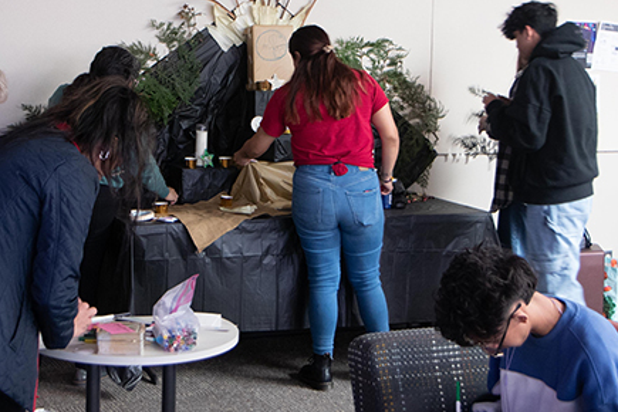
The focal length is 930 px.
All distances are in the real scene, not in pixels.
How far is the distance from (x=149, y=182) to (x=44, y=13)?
106 cm

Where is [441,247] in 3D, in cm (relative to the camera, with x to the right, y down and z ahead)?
(57, 18, 400)

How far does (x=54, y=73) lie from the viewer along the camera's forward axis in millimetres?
4094

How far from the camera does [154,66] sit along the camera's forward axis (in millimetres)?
4163

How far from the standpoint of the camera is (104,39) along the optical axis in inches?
163

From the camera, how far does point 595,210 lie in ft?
17.0

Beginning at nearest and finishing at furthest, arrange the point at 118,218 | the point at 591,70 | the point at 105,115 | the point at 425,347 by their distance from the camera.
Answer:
the point at 105,115
the point at 425,347
the point at 118,218
the point at 591,70

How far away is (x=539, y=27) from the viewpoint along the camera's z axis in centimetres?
375

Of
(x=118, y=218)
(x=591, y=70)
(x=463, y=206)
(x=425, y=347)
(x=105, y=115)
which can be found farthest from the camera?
(x=591, y=70)

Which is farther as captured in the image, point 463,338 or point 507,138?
point 507,138

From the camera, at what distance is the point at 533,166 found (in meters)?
3.80

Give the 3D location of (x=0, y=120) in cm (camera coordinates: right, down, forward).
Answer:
(-137, -38, 407)

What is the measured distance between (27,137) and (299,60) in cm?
195

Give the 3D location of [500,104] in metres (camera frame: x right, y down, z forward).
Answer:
(0.79, -0.42, 3.87)

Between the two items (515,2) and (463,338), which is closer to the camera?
(463,338)

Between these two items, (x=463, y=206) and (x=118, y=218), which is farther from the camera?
(x=463, y=206)

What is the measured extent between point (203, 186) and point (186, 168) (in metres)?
0.11

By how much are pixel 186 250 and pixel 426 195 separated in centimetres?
150

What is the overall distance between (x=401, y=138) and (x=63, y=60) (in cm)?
161

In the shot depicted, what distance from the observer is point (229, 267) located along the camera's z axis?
3696 millimetres

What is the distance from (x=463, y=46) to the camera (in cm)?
475

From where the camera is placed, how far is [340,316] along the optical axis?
3.91 metres

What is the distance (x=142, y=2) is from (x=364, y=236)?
1535mm
